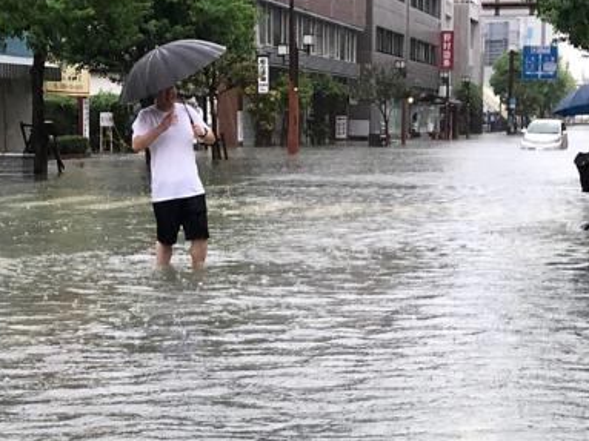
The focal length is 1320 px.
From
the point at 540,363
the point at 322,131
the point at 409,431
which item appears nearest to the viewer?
the point at 409,431

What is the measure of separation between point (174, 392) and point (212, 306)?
10.1ft

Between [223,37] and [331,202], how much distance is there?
15430 millimetres

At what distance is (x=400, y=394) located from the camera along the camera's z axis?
689 cm

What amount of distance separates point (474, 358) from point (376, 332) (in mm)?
1115

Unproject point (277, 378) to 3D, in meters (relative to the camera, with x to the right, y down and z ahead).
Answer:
(-0.09, 0.88, 7.27)

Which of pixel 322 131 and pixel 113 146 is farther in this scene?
pixel 322 131

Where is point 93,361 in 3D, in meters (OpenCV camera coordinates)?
(-1.19, 0.84, 7.77)

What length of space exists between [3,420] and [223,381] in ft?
4.35

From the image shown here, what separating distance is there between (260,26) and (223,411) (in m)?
60.2

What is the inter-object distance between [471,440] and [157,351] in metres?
2.79

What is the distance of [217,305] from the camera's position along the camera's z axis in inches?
395

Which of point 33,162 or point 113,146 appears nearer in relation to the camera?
point 33,162

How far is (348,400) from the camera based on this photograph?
6.73 metres

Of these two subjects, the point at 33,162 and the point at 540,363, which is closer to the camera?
the point at 540,363

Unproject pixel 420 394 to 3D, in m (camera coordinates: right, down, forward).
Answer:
(0.67, 0.92, 6.89)

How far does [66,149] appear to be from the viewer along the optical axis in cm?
4392

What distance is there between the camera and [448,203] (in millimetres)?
22361

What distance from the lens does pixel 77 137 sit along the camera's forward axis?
4448 cm

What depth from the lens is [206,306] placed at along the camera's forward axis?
9.96 m

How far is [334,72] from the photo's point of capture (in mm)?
77853

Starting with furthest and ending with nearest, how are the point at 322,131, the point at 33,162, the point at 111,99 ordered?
the point at 322,131
the point at 111,99
the point at 33,162

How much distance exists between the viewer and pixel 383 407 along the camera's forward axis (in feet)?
21.5
